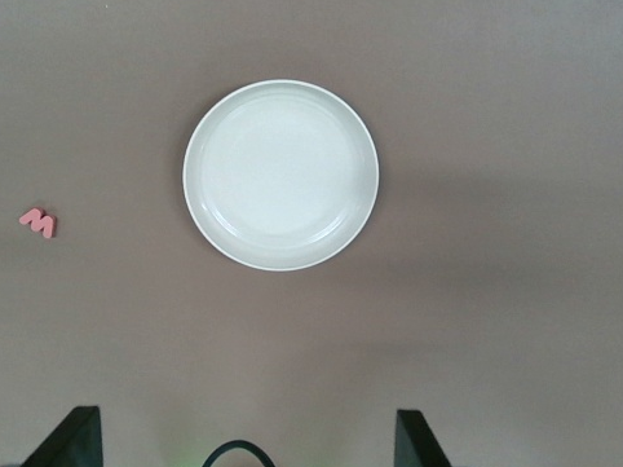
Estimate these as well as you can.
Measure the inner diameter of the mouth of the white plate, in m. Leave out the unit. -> 0.19
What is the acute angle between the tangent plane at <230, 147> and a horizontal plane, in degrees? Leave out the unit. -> 4
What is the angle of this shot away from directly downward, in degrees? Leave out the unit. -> 22
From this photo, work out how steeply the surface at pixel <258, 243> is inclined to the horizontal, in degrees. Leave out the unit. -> 20
